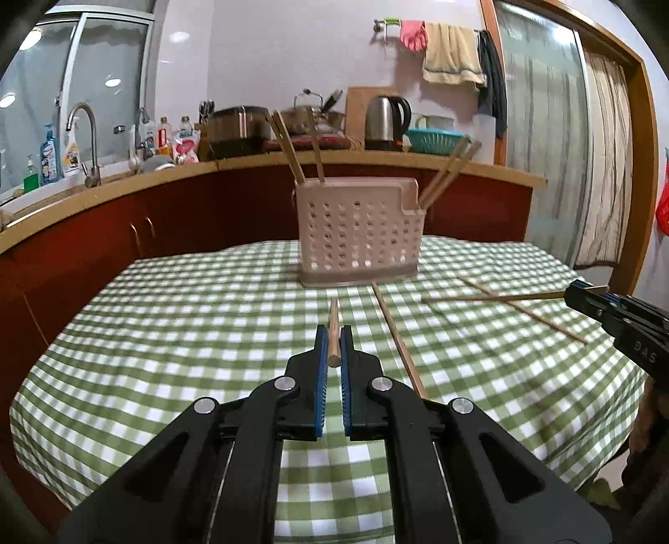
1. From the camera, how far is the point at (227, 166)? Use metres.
0.829 m.
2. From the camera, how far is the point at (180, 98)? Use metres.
1.067 m.
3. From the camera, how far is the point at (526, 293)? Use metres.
0.339 m.
